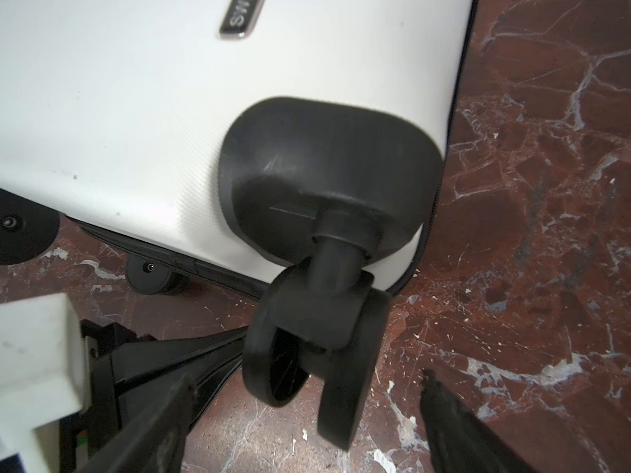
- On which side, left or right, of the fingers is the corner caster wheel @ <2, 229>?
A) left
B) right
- A)
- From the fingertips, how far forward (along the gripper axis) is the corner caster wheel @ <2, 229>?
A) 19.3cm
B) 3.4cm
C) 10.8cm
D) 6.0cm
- C)
